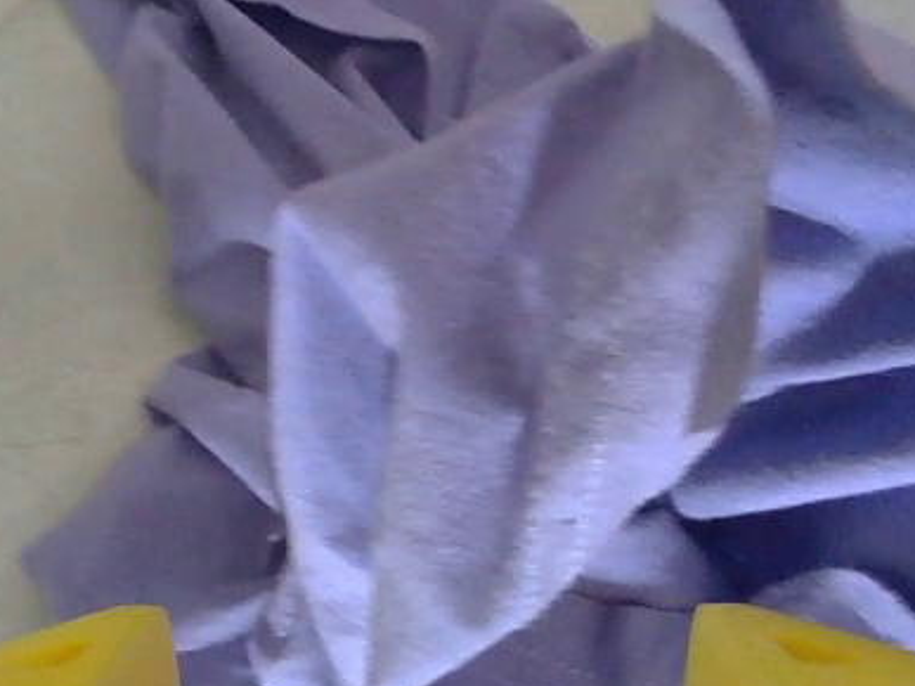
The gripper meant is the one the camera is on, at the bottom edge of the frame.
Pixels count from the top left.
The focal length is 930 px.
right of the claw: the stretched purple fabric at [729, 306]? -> yes
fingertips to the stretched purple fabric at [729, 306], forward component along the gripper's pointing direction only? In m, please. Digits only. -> 0.017
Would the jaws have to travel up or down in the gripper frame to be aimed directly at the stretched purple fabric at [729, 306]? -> up
